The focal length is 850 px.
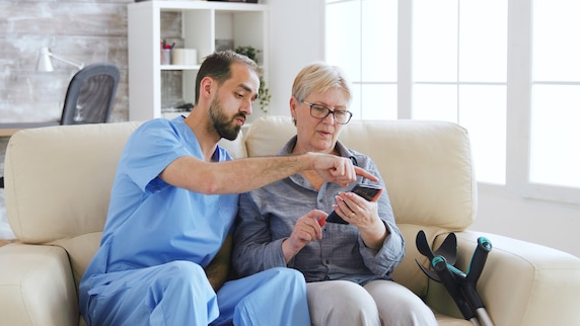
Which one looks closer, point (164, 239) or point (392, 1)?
point (164, 239)

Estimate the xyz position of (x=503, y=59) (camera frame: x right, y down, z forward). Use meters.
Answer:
(1.00, -0.49, 4.00)

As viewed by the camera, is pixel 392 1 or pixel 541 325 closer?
pixel 541 325

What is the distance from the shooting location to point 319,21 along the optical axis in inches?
207

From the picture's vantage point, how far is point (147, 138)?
2391mm

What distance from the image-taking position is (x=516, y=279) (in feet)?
7.60

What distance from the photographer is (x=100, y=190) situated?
2.66 meters

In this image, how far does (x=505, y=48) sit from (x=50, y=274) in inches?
98.4

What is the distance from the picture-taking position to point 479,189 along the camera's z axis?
13.6 feet

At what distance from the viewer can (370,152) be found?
2.84m

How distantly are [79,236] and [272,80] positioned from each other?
3306 mm

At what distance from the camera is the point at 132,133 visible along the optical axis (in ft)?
8.63

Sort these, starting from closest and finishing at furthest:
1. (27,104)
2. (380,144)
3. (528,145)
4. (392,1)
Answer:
1. (380,144)
2. (528,145)
3. (392,1)
4. (27,104)

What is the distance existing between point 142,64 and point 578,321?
390 cm

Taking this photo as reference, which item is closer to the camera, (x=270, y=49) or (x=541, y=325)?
(x=541, y=325)

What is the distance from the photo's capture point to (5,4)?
5.43 meters

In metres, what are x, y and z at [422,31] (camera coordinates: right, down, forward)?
(0.70, -0.69, 4.49)

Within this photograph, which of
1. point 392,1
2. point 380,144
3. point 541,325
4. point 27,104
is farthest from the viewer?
point 27,104

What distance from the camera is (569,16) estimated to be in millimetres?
3639

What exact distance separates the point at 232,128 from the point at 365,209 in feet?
1.55

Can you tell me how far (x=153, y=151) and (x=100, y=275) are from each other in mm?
383

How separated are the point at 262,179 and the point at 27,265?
0.67 metres

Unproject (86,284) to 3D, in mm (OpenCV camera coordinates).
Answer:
(-578, 347, 2421)
